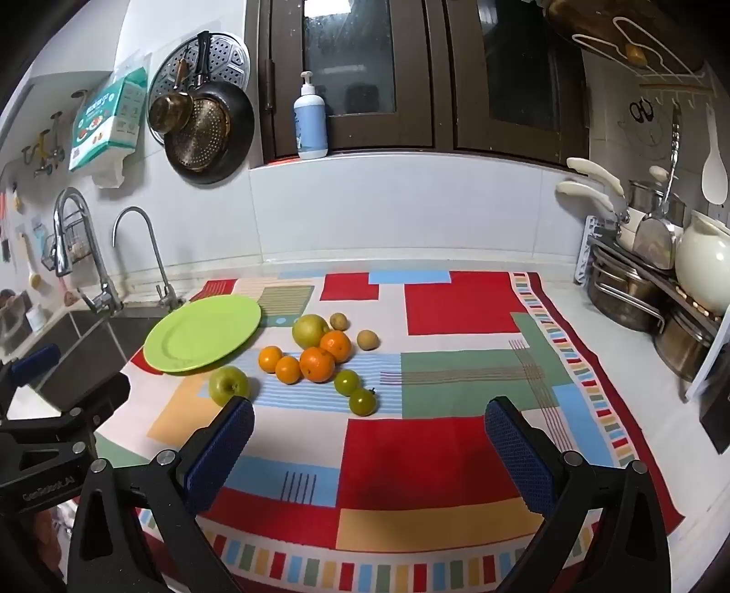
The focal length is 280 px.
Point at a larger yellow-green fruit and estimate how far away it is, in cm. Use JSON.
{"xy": [310, 331], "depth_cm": 35.7}
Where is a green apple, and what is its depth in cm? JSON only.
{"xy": [229, 384], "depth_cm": 27.5}
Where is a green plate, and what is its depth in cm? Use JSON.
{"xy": [203, 335], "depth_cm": 41.1}
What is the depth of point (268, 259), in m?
0.581
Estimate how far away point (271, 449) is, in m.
0.244
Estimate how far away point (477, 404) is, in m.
0.283
